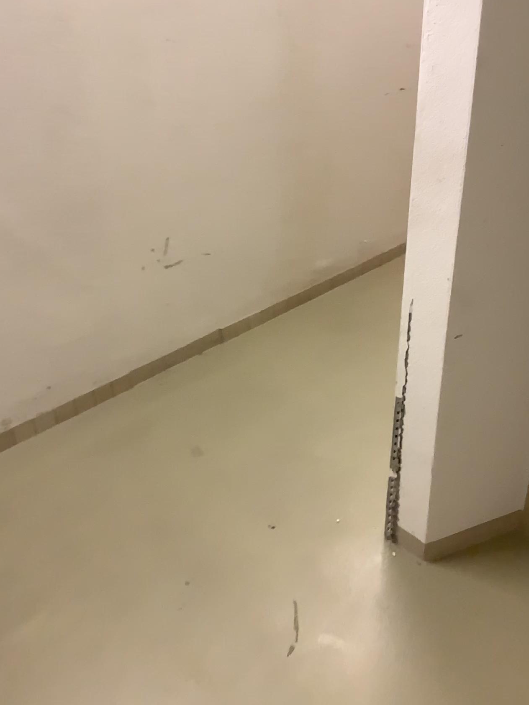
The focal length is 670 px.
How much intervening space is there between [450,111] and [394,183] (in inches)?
84.2

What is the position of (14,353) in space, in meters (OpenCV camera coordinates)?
(-0.79, 0.00, 2.14)

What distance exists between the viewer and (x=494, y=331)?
4.75 feet

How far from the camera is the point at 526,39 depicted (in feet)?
3.71

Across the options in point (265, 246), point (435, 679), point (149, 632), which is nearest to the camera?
point (435, 679)

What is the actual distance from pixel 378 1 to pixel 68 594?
2.45m

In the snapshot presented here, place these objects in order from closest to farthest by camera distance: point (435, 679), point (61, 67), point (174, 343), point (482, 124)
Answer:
point (482, 124)
point (435, 679)
point (61, 67)
point (174, 343)

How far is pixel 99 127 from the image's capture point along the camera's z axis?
6.68ft

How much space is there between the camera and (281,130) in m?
2.59

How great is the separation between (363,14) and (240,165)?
822mm

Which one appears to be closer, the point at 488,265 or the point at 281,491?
the point at 488,265

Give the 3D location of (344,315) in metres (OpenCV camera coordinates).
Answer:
(0.35, -0.16, 2.92)

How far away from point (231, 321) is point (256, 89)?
92 centimetres

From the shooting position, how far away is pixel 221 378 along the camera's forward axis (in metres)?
2.54

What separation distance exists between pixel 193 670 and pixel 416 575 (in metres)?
0.59

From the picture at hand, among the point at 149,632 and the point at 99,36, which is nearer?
the point at 149,632

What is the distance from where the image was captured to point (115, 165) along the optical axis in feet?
6.97

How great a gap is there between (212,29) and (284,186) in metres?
0.71

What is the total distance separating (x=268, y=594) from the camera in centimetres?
169

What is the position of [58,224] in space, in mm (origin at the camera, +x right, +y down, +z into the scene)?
(-635, -395, 2070)

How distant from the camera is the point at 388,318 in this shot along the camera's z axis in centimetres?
288

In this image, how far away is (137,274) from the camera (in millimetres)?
2355

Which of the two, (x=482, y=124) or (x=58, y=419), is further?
(x=58, y=419)
